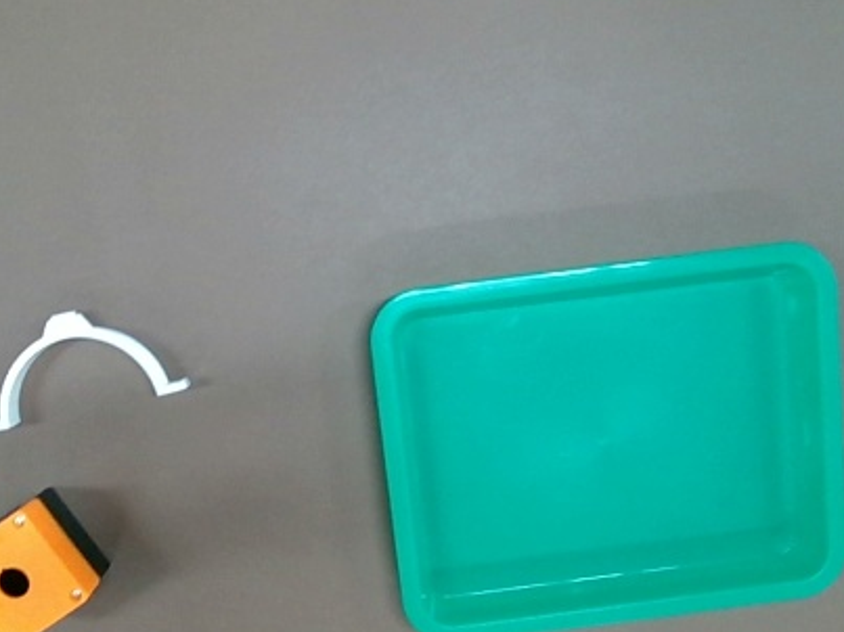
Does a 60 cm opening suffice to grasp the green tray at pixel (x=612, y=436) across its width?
Yes
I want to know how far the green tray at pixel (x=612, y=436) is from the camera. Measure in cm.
60.4 cm
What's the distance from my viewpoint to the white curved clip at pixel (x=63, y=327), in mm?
575 mm
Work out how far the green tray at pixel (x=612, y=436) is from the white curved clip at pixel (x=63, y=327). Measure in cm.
40.8 cm
